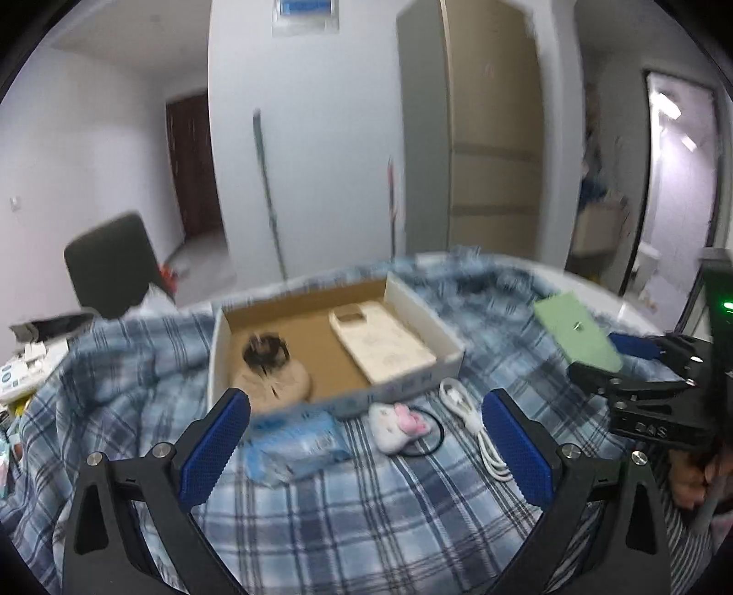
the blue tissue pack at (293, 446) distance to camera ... 7 in.
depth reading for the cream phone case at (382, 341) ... 12 in.
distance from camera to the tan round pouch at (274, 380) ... 10 in.
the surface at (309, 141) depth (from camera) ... 45 in.
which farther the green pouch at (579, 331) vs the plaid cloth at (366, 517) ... The green pouch.
